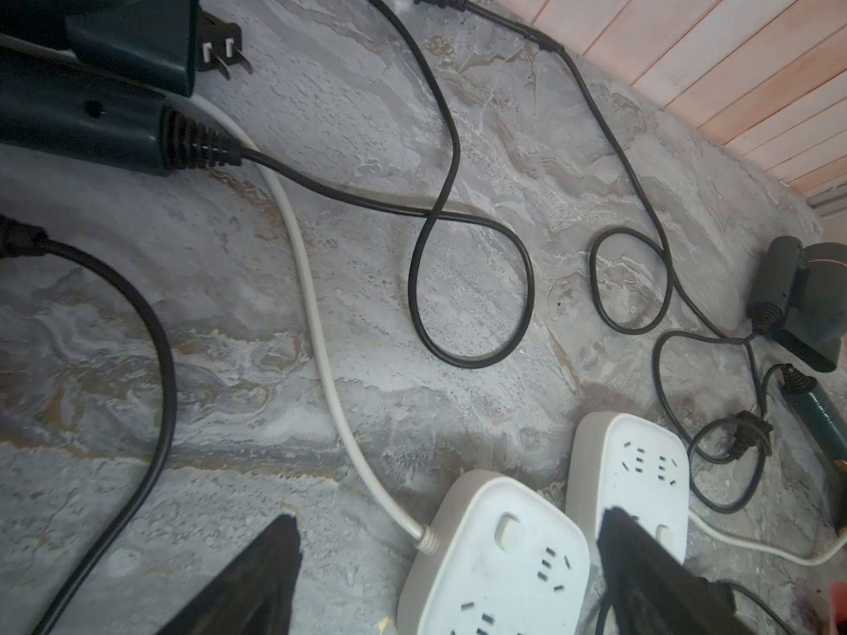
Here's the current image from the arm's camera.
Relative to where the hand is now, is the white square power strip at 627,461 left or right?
right

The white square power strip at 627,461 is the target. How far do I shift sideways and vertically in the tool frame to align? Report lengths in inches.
right: 4.7 / down: 3.8

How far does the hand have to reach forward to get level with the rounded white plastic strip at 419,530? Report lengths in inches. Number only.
2.1

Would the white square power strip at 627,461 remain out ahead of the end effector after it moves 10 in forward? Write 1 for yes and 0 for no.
0

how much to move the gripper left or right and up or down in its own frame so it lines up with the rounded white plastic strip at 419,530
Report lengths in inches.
left: 0.6 / down: 3.1

